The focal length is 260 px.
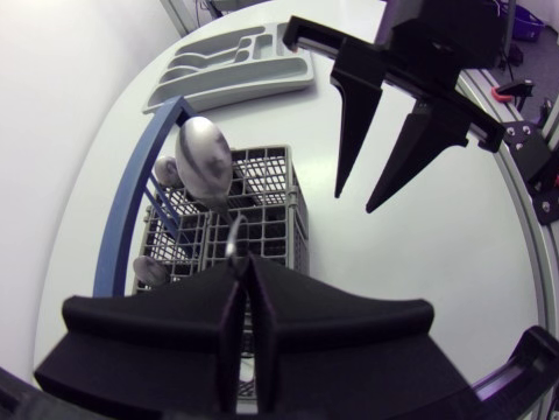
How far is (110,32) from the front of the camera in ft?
2.125

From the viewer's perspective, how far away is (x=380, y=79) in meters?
0.128

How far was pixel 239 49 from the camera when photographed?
50.2 cm

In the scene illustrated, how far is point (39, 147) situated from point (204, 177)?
1.974 feet

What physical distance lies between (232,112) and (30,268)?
573 mm

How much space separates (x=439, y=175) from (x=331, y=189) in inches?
6.16

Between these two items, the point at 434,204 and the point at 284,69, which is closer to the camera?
the point at 434,204

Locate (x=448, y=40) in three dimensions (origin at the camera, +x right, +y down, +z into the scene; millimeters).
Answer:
(75, -68, 77)

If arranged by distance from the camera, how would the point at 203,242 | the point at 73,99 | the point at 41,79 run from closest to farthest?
the point at 203,242 < the point at 41,79 < the point at 73,99

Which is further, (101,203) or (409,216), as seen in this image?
(101,203)

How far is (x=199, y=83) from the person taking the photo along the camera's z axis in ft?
1.649

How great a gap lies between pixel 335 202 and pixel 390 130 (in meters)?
0.149

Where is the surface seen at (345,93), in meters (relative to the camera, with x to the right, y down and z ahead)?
(0.038, -0.063, 0.133)

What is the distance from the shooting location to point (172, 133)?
19.41 inches

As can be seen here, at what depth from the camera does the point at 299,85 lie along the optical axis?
0.430 m

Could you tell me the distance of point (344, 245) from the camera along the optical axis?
1.011 feet

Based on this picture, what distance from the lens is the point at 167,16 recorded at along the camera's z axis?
3.336ft

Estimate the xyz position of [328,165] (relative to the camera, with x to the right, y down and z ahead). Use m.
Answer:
(0.071, -0.062, 0.365)

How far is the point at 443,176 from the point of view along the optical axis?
0.310 m

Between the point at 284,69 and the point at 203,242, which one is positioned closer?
the point at 203,242

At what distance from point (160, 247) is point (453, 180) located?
0.364 meters

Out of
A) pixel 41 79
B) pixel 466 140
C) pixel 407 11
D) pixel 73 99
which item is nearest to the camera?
pixel 407 11

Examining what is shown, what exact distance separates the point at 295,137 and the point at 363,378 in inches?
15.52
